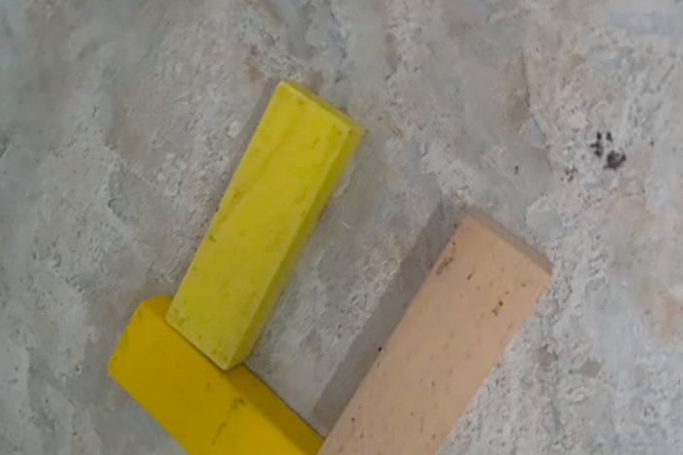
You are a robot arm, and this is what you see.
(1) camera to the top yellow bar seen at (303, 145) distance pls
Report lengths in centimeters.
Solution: 20.2 cm
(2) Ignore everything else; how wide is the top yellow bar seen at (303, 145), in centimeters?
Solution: 3.0 cm
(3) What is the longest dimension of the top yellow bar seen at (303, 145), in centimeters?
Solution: 8.6 cm
